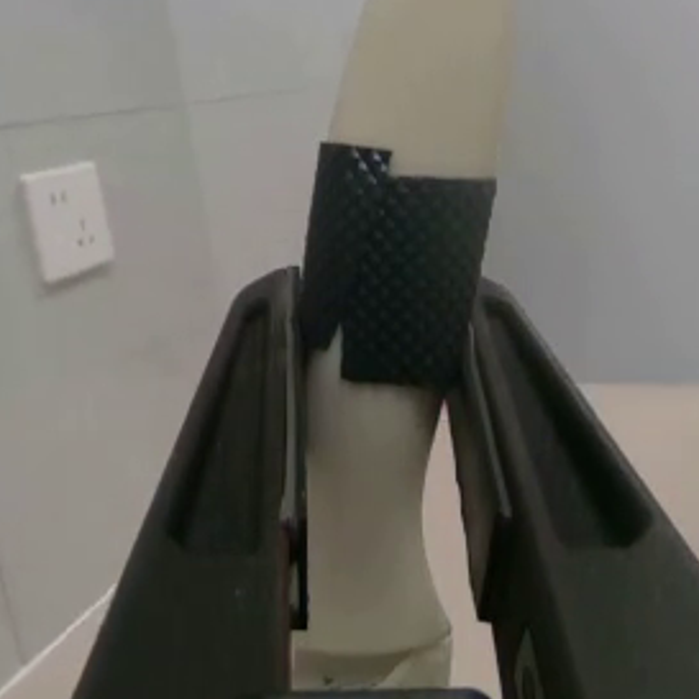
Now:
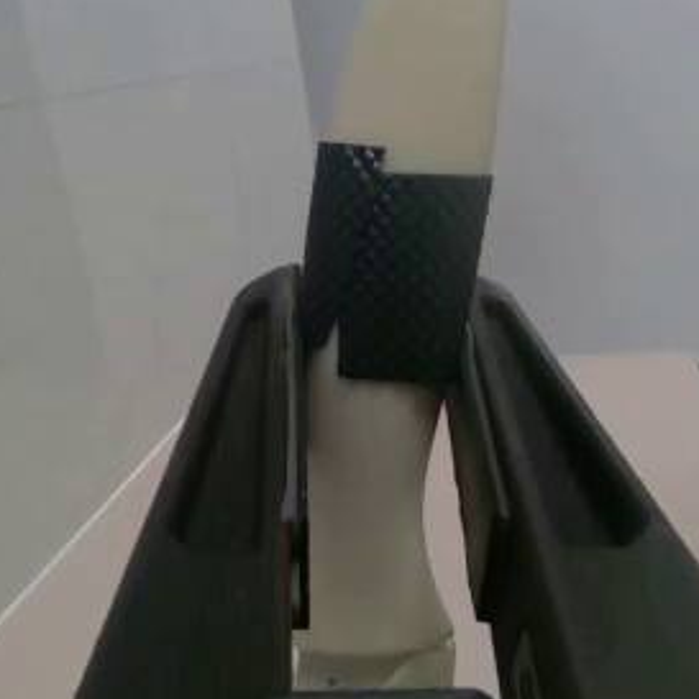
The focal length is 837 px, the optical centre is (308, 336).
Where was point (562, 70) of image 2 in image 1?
out of view
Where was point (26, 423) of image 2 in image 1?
[145, 411]
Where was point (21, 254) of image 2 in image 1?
[151, 251]
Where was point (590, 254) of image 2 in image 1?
out of view
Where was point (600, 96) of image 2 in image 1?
out of view
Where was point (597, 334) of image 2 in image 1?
out of view
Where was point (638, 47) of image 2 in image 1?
out of view
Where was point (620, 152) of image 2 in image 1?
out of view
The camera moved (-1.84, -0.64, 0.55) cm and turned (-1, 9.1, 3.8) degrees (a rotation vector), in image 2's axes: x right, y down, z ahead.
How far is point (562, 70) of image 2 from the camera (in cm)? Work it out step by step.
Match in image 1: out of view, so can't triangulate
Depth by eye ≈ 186.1 cm
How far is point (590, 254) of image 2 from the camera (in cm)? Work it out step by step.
Match in image 1: out of view, so can't triangulate
Depth by eye ≈ 200.2 cm
